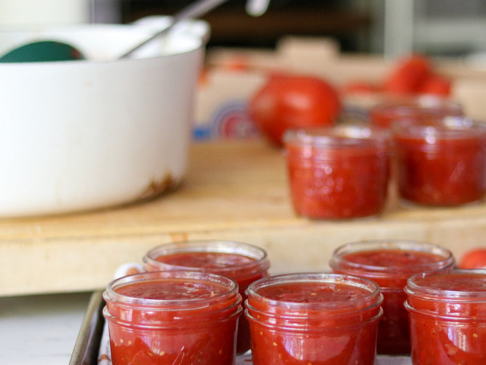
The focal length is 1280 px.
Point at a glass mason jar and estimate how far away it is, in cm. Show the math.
Location: (172, 328)
Opposite edges: (108, 326), (235, 328)
Apparent span = sqrt((235 - 108)**2 + (328 - 326)**2) = 127 px
Actual span ~ 7.0 cm
Depth = focal length * actual span / apparent span = 1280 * 7.0 / 127 = 70.6 cm
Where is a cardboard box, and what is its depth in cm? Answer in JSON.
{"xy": [482, 91], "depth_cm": 125.8}
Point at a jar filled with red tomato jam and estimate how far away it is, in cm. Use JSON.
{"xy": [472, 325], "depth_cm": 71.2}
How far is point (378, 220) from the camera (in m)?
0.96
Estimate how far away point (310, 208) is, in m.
0.94
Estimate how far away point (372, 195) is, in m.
0.94
